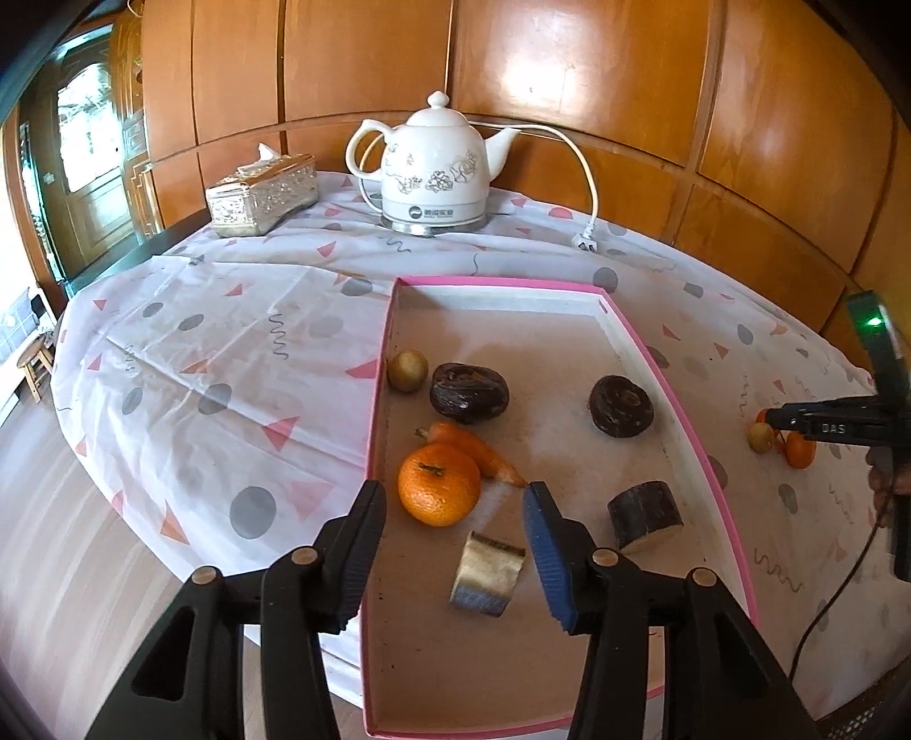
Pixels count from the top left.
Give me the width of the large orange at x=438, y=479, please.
0.037 m.

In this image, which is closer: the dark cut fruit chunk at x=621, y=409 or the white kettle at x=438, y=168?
The dark cut fruit chunk.

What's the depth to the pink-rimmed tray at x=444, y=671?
0.117 m.

